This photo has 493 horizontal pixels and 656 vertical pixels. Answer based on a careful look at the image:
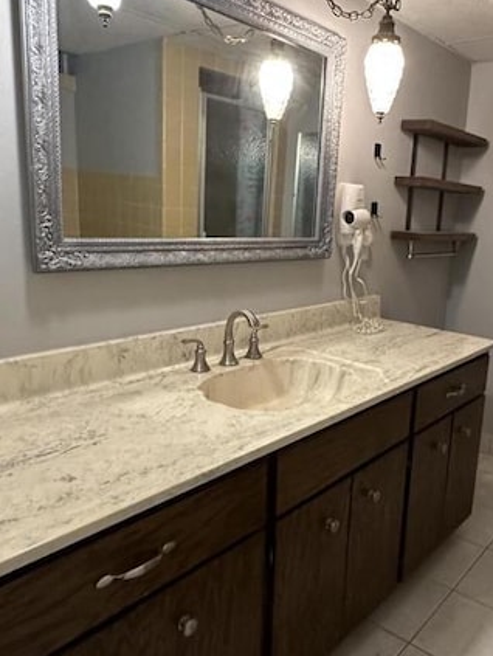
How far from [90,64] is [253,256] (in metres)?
0.68

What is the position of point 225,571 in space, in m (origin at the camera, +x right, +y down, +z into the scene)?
(-0.03, 0.48, 1.04)

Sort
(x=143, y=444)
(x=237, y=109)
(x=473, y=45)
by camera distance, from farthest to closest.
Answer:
(x=473, y=45) → (x=237, y=109) → (x=143, y=444)

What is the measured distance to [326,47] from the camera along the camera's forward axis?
1.74 m

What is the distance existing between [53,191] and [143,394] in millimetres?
516

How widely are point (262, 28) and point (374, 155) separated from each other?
27.7 inches

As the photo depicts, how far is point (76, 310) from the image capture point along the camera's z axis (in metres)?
1.35

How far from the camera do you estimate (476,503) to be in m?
2.24

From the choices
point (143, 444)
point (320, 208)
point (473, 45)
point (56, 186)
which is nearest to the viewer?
point (143, 444)

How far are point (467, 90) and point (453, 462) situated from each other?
6.31 feet

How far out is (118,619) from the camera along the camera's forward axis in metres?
0.89

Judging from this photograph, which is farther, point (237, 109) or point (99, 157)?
point (237, 109)

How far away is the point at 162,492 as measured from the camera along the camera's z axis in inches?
34.7

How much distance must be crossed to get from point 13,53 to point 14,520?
93cm

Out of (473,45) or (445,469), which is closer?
(445,469)

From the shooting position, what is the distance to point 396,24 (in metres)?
2.08

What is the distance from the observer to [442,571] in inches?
71.9

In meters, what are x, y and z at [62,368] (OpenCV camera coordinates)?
(-0.43, 0.10, 1.33)

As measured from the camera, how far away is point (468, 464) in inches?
74.2

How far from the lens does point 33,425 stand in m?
1.16

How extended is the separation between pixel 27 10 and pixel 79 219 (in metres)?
0.43

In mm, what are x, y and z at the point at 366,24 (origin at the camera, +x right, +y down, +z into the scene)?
(464, -1145, 1885)
